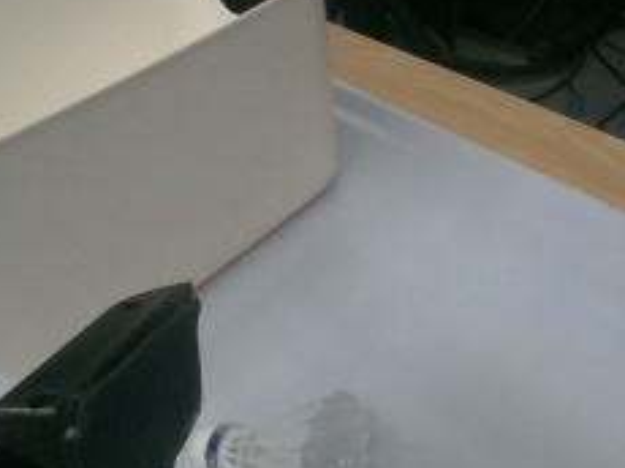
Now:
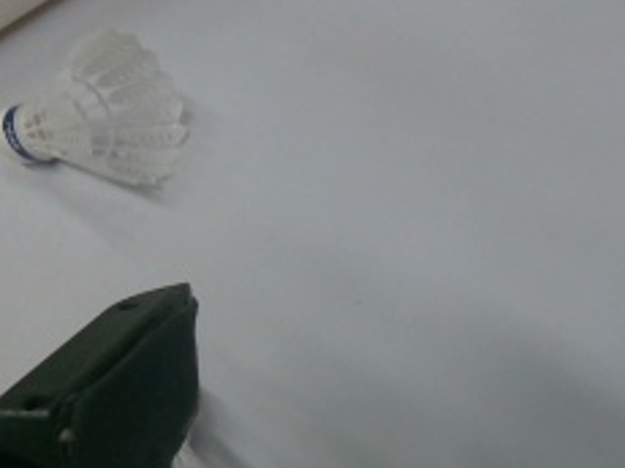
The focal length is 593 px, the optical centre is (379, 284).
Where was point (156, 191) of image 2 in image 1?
out of view
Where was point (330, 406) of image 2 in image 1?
out of view
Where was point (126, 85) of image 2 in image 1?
[332, 436]
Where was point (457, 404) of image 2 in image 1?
out of view
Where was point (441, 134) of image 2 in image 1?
out of view
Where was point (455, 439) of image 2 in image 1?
out of view
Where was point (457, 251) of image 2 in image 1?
out of view
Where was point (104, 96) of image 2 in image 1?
[315, 456]
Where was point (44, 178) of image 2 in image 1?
out of view
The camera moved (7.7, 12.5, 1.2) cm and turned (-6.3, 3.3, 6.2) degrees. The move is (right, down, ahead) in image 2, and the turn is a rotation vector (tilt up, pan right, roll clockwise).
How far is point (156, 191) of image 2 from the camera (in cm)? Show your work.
Match in image 1: out of view, so can't triangulate
Depth by eye ≈ 26.3 cm
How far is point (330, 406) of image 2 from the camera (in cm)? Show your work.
Match in image 1: out of view, so can't triangulate
Depth by eye ≈ 20.5 cm
